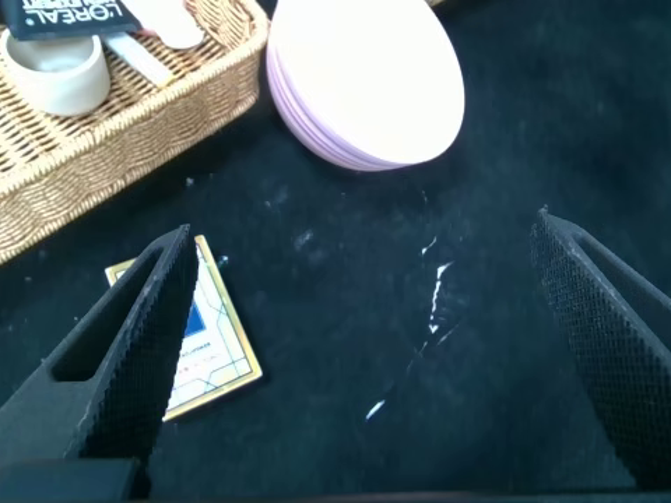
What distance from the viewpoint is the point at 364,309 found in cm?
31.6

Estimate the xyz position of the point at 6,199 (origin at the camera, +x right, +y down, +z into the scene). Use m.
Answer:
(-0.169, -0.027, 0.227)

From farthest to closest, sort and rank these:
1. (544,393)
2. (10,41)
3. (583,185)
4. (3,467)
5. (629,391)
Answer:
1. (583,185)
2. (544,393)
3. (10,41)
4. (629,391)
5. (3,467)

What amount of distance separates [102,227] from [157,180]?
4.8 centimetres

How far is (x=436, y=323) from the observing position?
32.6 centimetres

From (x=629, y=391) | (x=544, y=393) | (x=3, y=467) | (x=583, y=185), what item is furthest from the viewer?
(x=583, y=185)

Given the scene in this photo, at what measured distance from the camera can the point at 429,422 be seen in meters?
0.300

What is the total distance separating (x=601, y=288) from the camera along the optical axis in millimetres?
91

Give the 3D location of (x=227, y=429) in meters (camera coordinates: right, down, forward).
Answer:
(-0.065, 0.107, 0.269)

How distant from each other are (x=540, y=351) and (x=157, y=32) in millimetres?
364

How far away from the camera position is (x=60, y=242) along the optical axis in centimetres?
28.1

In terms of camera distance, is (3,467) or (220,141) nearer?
(3,467)

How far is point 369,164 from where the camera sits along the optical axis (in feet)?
0.930

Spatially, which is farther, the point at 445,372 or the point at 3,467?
the point at 445,372

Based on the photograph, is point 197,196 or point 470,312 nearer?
point 197,196

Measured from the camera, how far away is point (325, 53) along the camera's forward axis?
297 mm

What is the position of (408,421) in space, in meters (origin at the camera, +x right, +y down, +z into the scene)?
(0.048, 0.111, 0.297)

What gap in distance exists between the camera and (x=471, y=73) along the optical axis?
41.6 centimetres

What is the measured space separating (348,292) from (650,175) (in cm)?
32.3

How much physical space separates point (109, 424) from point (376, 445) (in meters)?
0.242

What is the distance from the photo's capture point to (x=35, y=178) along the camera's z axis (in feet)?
0.750

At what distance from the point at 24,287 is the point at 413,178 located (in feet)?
0.916

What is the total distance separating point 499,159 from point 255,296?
0.787 ft
